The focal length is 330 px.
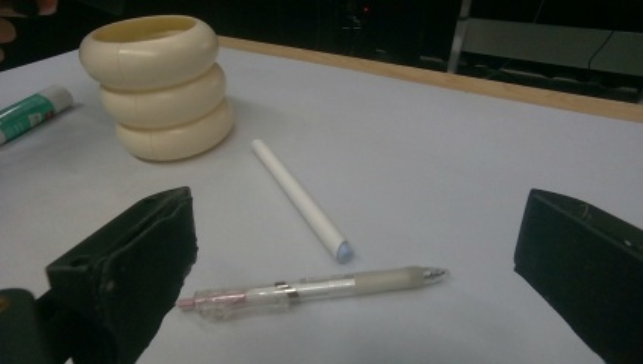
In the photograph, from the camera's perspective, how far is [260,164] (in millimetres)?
279

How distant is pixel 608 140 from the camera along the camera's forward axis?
29.0 centimetres

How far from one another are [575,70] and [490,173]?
5.735 feet

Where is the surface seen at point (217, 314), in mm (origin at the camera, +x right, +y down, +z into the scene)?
(-55, 71, 174)

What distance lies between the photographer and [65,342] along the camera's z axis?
0.189 feet

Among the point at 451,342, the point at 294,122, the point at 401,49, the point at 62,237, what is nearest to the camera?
the point at 451,342

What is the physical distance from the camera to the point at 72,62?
0.496 m

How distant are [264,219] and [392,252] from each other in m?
0.089

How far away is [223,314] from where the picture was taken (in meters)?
0.175

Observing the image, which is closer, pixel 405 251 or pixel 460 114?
pixel 405 251

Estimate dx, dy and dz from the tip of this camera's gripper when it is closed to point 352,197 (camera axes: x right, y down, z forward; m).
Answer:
(0.014, 0.005, 0.131)

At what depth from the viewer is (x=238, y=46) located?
58.1 centimetres

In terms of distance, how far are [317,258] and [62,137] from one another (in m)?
0.298

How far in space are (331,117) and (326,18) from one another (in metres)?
1.410

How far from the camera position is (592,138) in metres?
0.292

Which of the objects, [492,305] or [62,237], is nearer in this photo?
[492,305]

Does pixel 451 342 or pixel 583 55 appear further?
pixel 583 55

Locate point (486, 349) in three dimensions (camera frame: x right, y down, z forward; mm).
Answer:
(80, 81, 158)

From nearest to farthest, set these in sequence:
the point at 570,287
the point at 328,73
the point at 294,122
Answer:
1. the point at 570,287
2. the point at 294,122
3. the point at 328,73

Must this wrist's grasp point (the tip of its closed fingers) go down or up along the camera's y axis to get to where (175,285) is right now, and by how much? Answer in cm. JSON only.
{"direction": "down", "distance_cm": 1.8}

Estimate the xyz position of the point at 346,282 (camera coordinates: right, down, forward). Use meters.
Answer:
(0.014, 0.055, 0.178)

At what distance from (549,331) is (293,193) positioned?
0.167 m

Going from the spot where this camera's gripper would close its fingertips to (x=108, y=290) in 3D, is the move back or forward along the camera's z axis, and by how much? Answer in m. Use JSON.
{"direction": "back", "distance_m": 0.055}

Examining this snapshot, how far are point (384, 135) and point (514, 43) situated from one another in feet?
4.844

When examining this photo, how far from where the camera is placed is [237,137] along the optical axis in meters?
0.314

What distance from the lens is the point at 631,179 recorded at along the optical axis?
0.248 metres

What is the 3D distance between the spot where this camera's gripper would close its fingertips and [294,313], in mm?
92
